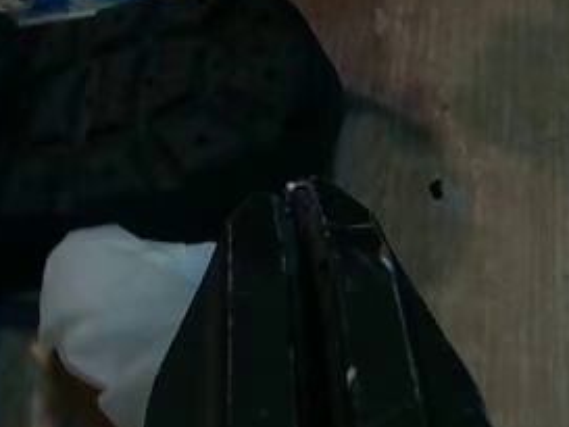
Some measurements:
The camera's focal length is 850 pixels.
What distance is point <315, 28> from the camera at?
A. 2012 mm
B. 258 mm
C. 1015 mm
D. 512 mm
B.
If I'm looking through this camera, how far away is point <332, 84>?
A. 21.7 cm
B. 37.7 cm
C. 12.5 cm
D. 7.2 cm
A.
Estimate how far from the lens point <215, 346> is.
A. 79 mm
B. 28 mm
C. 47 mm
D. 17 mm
A.
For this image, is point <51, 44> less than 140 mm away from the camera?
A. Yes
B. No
B.
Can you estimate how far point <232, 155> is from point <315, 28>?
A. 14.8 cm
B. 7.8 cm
B.
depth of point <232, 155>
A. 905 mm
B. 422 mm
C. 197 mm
C.
